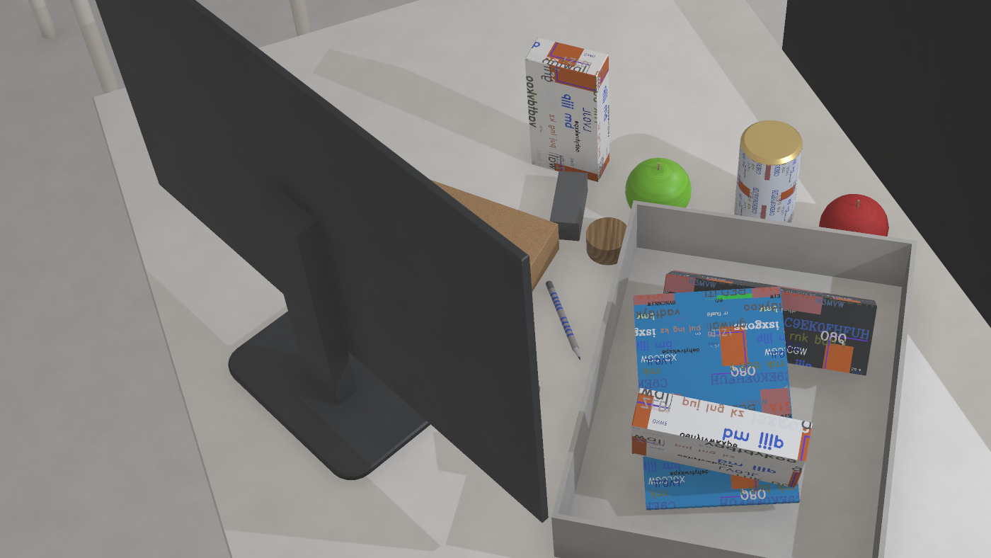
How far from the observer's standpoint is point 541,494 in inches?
53.95

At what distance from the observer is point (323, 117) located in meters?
1.237

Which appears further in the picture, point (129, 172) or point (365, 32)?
point (365, 32)

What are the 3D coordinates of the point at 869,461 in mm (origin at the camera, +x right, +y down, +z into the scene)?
(370, 180, 1512)

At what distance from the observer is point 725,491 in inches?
57.64

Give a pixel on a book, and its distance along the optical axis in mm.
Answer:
(718, 368), 1500 mm

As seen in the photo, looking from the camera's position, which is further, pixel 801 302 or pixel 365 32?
pixel 365 32

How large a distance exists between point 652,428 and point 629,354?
0.224m

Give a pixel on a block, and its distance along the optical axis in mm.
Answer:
[570,204], 1714 mm

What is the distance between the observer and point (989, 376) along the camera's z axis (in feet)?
5.148

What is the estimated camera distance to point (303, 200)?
54.59 inches

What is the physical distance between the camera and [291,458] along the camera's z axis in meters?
1.561

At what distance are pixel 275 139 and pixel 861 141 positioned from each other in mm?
1100

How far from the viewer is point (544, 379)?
1602mm

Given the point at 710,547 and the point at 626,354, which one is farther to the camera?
the point at 626,354

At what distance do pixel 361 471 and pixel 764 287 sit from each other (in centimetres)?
44.3

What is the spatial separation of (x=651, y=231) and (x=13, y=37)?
1808 millimetres

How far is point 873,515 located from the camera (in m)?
1.473

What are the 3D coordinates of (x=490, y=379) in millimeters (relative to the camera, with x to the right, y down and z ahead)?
(-4, 86, 1296)
